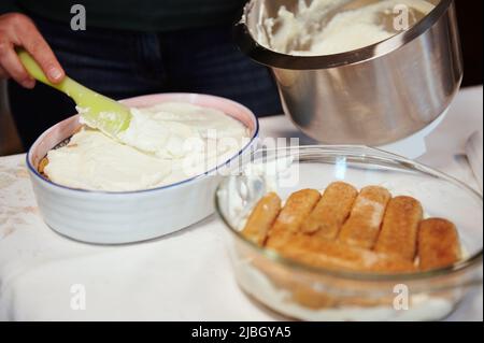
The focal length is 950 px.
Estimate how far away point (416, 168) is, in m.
0.913
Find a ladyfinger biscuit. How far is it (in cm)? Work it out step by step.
Location: (342, 256)
Endpoints: (281, 246), (414, 268)
Span in pixels = √((414 - 281)² + (268 - 246)²) = 135 px
Physical span ≈ 11.3 cm
Depth = focal length · physical span / span in pixels = 950 · 11.3 / 135 = 79.5 cm
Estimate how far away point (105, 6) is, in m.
1.233
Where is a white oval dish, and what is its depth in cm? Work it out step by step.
Location: (130, 205)
Endpoints: (42, 214), (255, 145)
Span in pixels = √((255 - 42)² + (214 - 145)²) = 224 px
Physical span ≈ 21.4 cm
Depth = focal length · physical span / span in pixels = 950 · 21.4 / 224 = 90.8 cm
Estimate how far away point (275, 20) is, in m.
1.084
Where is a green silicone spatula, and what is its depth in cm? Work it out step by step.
Location: (85, 100)
Endpoints: (17, 54), (126, 128)
Span in pixels = √((126 - 17)² + (128 - 54)²) = 132 px
Physical span ≈ 13.9 cm
Depth = focal length · physical span / span in pixels = 950 · 13.9 / 132 = 100.0 cm
